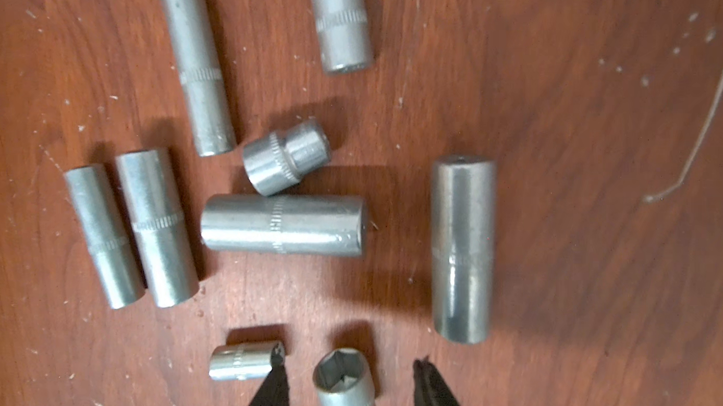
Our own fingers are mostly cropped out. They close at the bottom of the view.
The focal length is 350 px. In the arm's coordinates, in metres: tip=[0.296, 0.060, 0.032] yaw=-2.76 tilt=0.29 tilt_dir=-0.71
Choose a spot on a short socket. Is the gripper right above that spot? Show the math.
Short socket: at (343, 378)
Where the gripper would land: (370, 337)
Error right in the picture ~ -0.007 m
Error up in the picture ~ -0.006 m
Picture right, in the arm's axes = (cos(yaw), sin(yaw)) = (cos(-2.76), sin(-2.76)) = (-0.928, -0.372)
Picture up, in the arm's axes = (-sin(yaw), cos(yaw)) = (0.372, -0.928)
Move = error right * picture right + error up * picture up = -0.007 * (-0.928, -0.372) + (-0.006) * (0.372, -0.928) = (0.004, 0.008) m
Target = tip + move = (0.296, 0.060) + (0.004, 0.008) = (0.300, 0.068) m
Distance to move = sqrt(0.004**2 + 0.008**2) = 0.009 m
Lined up (within 0.02 m)? 0.009 < 0.02, so yes
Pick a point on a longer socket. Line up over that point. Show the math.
Longer socket: at (155, 213)
Where the gripper would land: (370, 337)
Error right in the picture ~ -0.066 m
Error up in the picture ~ 0.040 m
Picture right, in the arm's axes = (cos(yaw), sin(yaw)) = (cos(-2.76), sin(-2.76)) = (-0.928, -0.372)
Picture up, in the arm's axes = (-sin(yaw), cos(yaw)) = (0.372, -0.928)
Move = error right * picture right + error up * picture up = -0.066 * (-0.928, -0.372) + 0.040 * (0.372, -0.928) = (0.076, -0.013) m
Target = tip + move = (0.296, 0.060) + (0.076, -0.013) = (0.372, 0.047) m
Distance to move = sqrt(0.076**2 + (-0.013)**2) = 0.077 m
Lined up before moving (within 0.02 m)? 0.077 >= 0.02, so no
